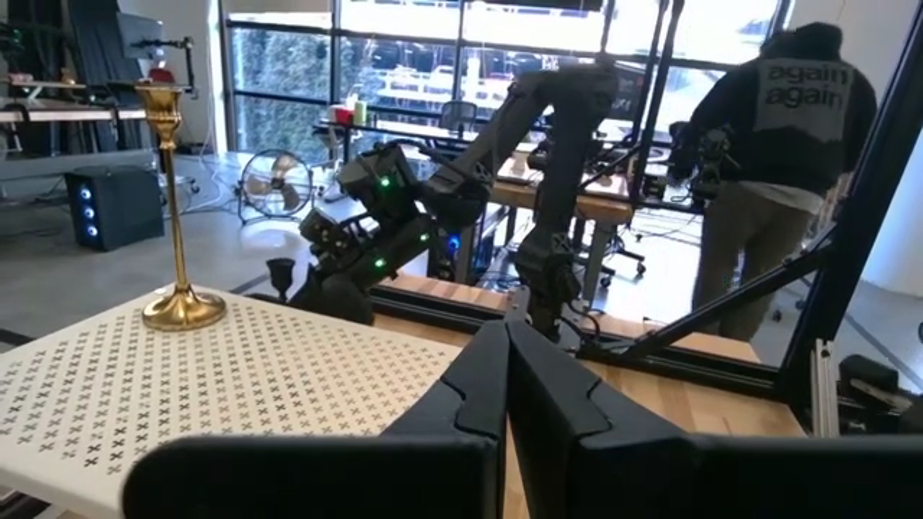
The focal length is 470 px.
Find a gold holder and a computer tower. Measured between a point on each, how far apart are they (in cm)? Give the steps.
Gold holder: pixel (183, 310), depth ≈ 41.6 cm
Computer tower: pixel (113, 193), depth ≈ 333.5 cm
Offset across the image ≈ 234.9 cm
Depth offset = 333.5 - 41.6 = 291.9 cm
Distance = √(offset across the image² + depth offset²) = √(234.9² + 291.9²) = 374.7 cm
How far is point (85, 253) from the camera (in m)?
3.222
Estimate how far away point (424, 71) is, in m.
4.368
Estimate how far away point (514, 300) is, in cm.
78.1
